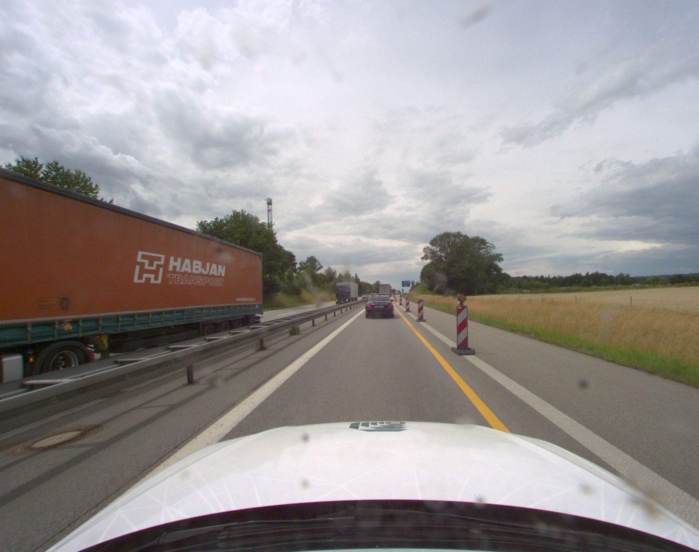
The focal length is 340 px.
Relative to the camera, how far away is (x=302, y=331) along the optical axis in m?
15.8

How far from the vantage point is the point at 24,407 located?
11.3 ft

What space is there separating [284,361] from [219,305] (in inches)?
269

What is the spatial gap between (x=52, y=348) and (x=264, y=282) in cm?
1187

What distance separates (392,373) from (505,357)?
9.96 ft

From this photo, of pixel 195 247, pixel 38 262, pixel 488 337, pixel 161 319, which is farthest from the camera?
pixel 195 247

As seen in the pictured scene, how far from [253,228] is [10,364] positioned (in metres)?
47.6

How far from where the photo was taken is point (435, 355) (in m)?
8.21

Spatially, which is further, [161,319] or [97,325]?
[161,319]

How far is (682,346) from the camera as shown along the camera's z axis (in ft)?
35.5

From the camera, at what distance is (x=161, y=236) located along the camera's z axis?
10.5 metres

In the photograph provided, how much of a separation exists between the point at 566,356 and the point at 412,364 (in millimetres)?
3578

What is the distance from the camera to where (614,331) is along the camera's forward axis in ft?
44.7

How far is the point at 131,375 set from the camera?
4.84 m

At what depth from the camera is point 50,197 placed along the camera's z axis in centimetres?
720

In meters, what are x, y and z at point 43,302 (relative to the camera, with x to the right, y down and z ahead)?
(-5.75, 0.51, 6.93)

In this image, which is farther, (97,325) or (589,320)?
(589,320)

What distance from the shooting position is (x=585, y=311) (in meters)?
20.5

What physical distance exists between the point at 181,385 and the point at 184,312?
17.3 ft

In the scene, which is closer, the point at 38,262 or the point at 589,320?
the point at 38,262

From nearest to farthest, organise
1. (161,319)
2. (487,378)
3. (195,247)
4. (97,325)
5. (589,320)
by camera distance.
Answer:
(487,378), (97,325), (161,319), (195,247), (589,320)

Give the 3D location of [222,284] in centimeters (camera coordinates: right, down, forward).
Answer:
(-502, 34, 1418)

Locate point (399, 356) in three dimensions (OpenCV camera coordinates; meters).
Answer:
(1.25, 1.93, 8.20)
